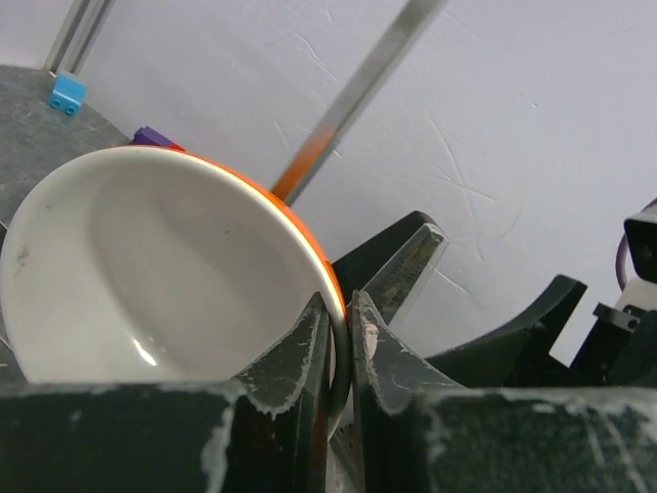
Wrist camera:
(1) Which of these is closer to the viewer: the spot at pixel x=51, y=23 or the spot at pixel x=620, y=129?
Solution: The spot at pixel x=620, y=129.
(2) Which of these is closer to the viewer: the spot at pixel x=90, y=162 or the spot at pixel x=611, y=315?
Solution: The spot at pixel x=90, y=162.
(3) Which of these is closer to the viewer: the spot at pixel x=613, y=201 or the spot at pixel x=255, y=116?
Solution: The spot at pixel x=613, y=201.
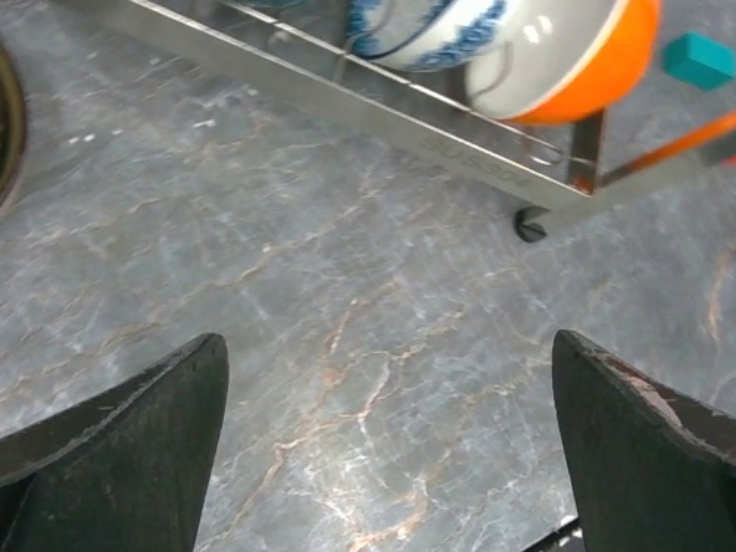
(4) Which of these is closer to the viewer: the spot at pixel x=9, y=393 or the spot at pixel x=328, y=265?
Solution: The spot at pixel x=9, y=393.
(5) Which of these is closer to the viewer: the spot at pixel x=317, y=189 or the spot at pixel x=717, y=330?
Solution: The spot at pixel x=317, y=189.
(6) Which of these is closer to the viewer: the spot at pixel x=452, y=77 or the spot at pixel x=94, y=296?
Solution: The spot at pixel x=94, y=296.
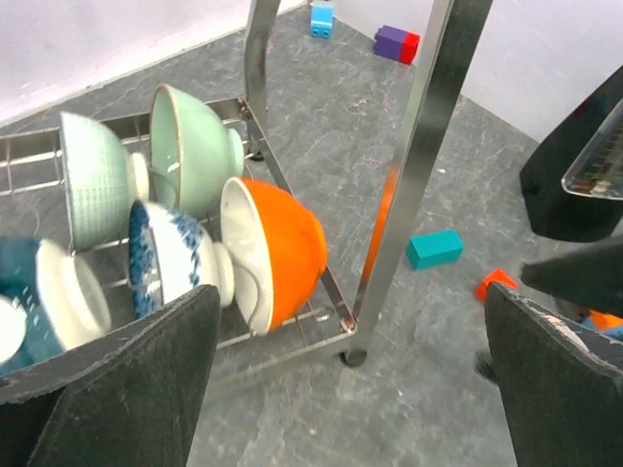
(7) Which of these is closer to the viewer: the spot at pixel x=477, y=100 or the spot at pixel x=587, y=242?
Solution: The spot at pixel x=587, y=242.
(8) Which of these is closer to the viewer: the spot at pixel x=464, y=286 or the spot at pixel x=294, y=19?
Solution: The spot at pixel x=464, y=286.
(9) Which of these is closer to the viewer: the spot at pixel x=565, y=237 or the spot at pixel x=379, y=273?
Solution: The spot at pixel x=379, y=273.
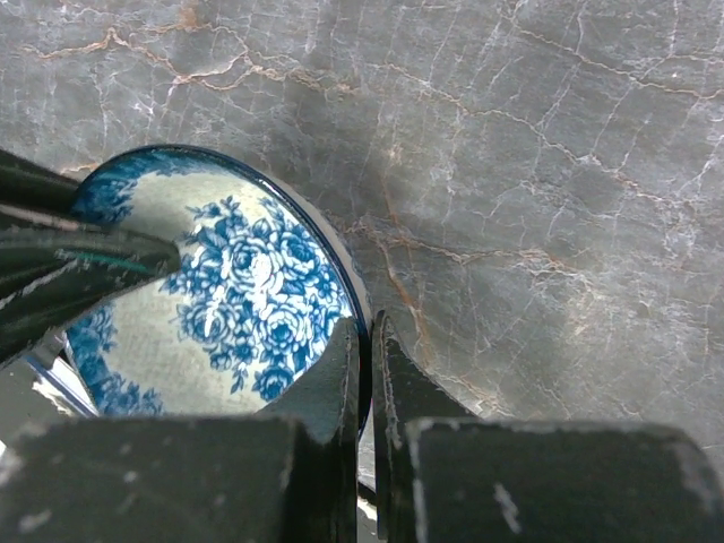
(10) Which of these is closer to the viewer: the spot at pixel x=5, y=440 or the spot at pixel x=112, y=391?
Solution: The spot at pixel x=112, y=391.
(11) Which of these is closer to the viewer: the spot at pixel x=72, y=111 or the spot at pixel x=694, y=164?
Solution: The spot at pixel x=694, y=164.
